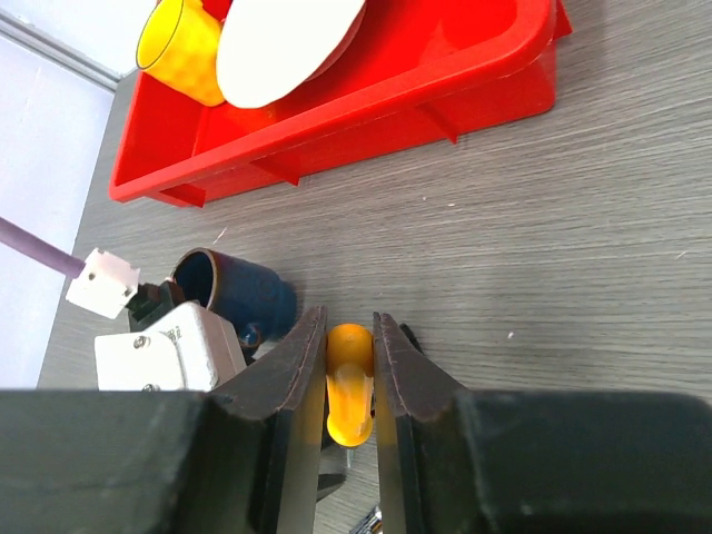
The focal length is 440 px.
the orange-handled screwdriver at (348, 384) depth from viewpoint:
144 mm
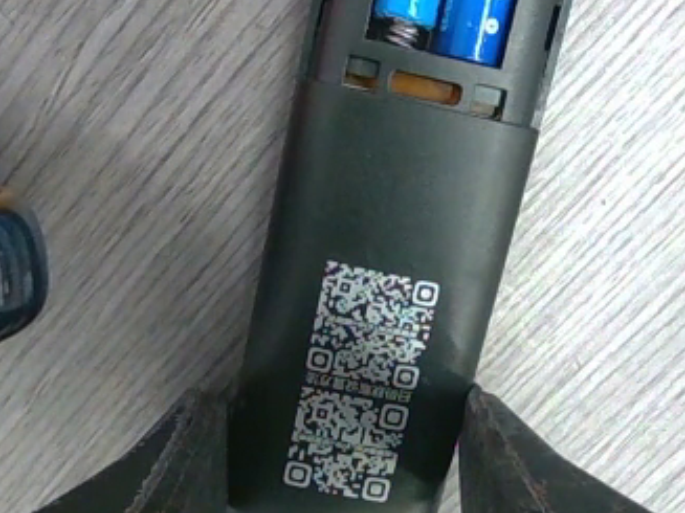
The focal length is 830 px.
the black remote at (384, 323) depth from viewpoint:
133 mm
